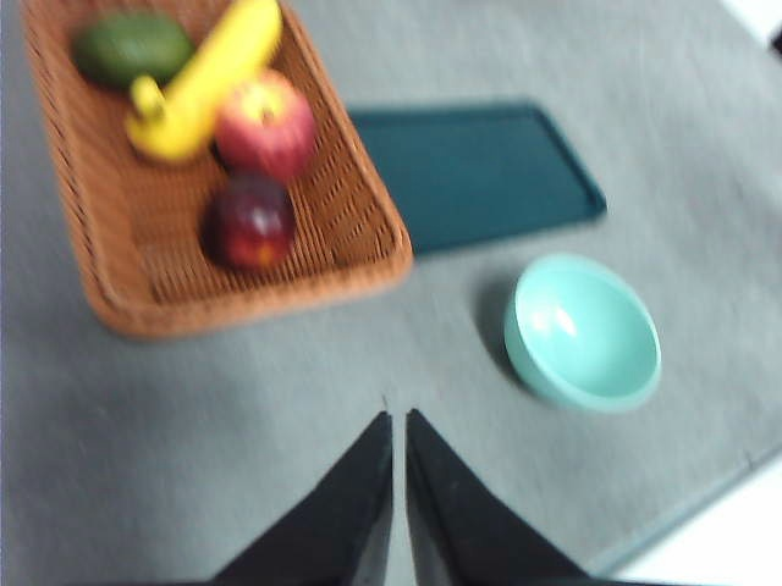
TCP delta to the green fruit = left by 19 centimetres / up by 10 centimetres / forward by 32 centimetres
